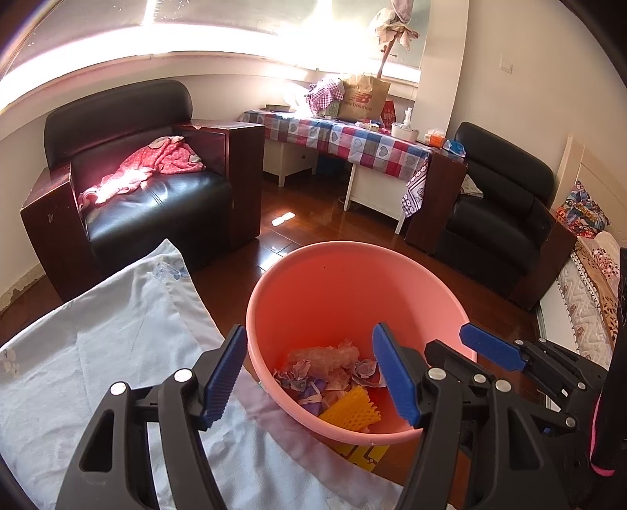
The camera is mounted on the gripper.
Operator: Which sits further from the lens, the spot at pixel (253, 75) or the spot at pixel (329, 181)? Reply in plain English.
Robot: For the spot at pixel (329, 181) versus the spot at pixel (253, 75), the deeper object is the spot at pixel (329, 181).
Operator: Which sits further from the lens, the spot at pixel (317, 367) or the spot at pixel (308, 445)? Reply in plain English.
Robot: For the spot at pixel (308, 445) versus the spot at pixel (317, 367), the deeper object is the spot at pixel (317, 367).
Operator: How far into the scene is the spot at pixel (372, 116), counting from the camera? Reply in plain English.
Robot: Relative to the camera, the spot at pixel (372, 116) sits at a depth of 1.39 m.
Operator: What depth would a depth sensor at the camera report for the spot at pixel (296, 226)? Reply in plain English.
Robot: The spot at pixel (296, 226) lies at roughly 1.28 m from the camera.
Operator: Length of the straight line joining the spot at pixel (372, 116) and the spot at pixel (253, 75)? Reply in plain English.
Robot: The estimated distance from the spot at pixel (253, 75) to the spot at pixel (372, 116) is 0.90 m.
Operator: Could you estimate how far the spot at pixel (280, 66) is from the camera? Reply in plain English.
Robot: The spot at pixel (280, 66) lies at roughly 1.39 m from the camera.
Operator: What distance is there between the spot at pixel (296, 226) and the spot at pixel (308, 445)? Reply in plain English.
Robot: Measured in 3D, the distance from the spot at pixel (296, 226) to the spot at pixel (308, 445) is 1.18 m.
